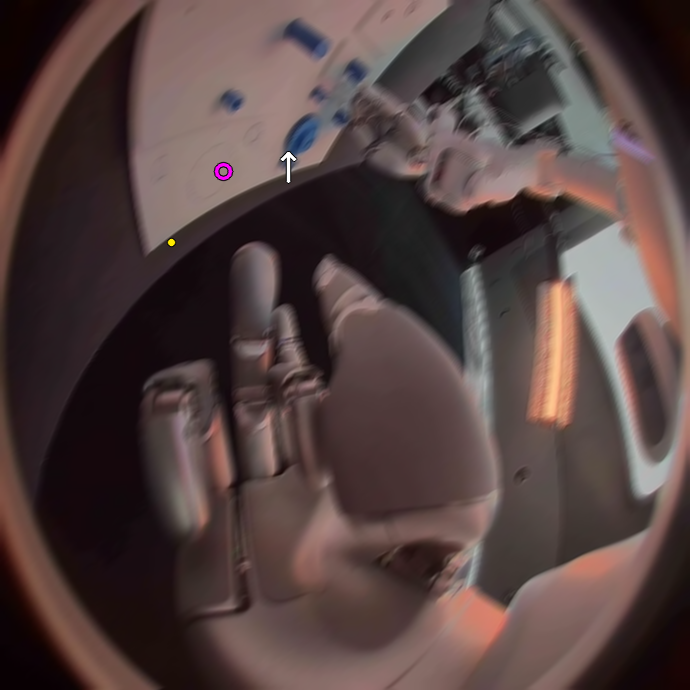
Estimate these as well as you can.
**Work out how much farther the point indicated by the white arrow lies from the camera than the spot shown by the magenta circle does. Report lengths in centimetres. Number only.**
7.4

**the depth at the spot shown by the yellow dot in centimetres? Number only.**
19.6

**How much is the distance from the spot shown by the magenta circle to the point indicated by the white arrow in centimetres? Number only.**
12.4

